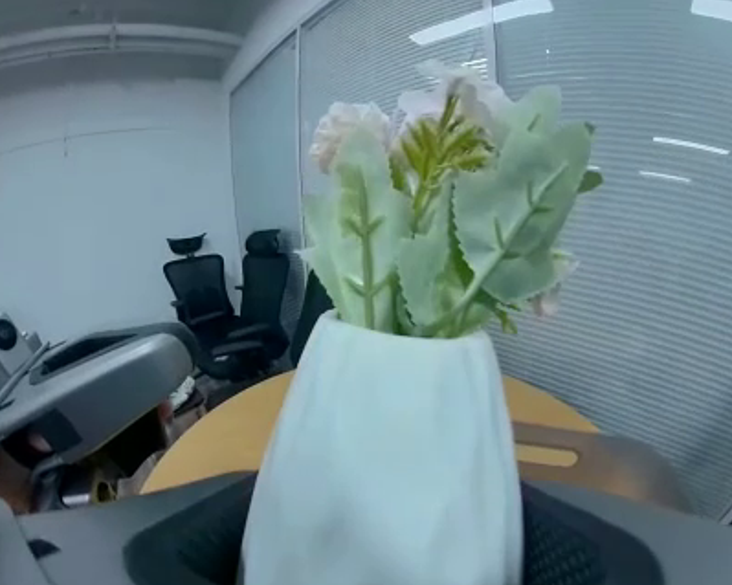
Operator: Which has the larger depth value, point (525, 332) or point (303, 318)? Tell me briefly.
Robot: Point (303, 318) is more distant.
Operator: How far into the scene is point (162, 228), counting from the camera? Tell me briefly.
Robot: The depth is 206.8cm.
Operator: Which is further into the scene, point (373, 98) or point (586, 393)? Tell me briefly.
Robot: The farther one is point (373, 98).
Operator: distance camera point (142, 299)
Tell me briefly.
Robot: Around 201.4cm.
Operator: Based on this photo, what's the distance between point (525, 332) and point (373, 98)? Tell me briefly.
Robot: I'd say 110.1cm.
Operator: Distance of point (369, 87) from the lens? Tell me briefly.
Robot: Point (369, 87) sits about 108.8cm away.
